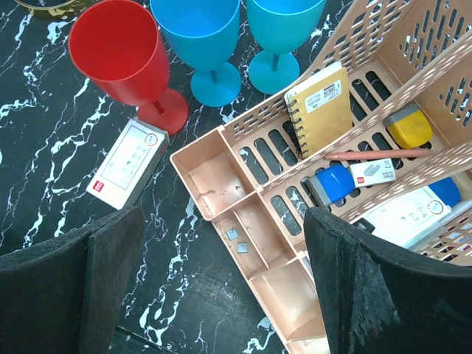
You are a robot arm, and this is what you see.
**Seen in this image, does the gripper lie left or right of the small white box at pixel (x=120, y=180)?**
right

**Is the gap between the gripper fingertips and the notebook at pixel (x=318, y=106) at most 50cm, measured in a straight line?**
yes

**To bring the small white box at pixel (x=120, y=180) over to the notebook, does the robot need to move it down or up in the image?**
up

**Would advancing the gripper 8.2cm along its pointing direction carry the fingertips beyond the point level with the small white box at pixel (x=120, y=180)?**
no

